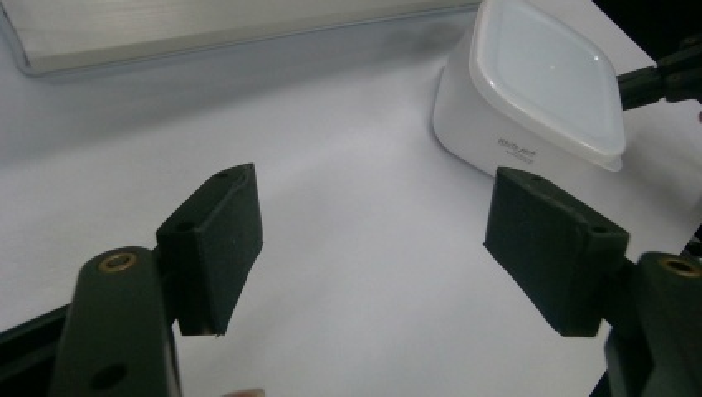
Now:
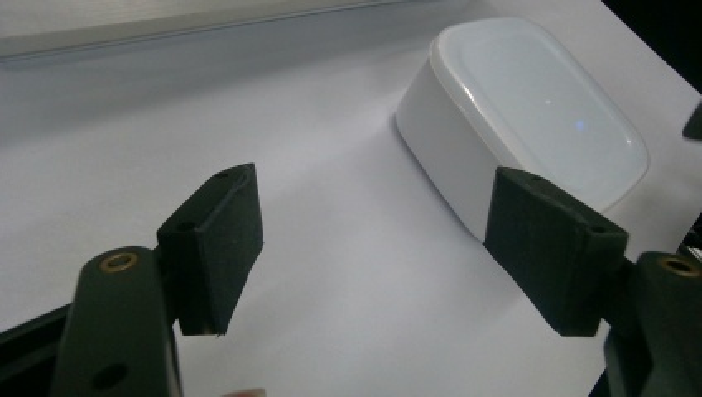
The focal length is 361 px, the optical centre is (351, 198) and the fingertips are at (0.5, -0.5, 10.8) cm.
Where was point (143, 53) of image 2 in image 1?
[174, 67]
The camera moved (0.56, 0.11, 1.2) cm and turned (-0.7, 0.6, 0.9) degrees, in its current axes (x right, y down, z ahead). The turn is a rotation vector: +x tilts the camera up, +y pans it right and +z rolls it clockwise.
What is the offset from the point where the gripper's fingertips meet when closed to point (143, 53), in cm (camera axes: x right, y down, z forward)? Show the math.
Same point in image 1: (174, 67)
Lens distortion: small, but the shift is too small to rely on once the turn is undone
Depth by eye ≈ 19.7 cm
Right of the camera ≈ -11.5 cm
Down from the camera ≈ -8.0 cm
From the fingertips = (right, down, depth) − fingertips = (-11.5, -8.0, 19.7) − (0.5, -0.5, 10.8) = (-12.0, -7.5, 8.9) cm
Between the fingers? no
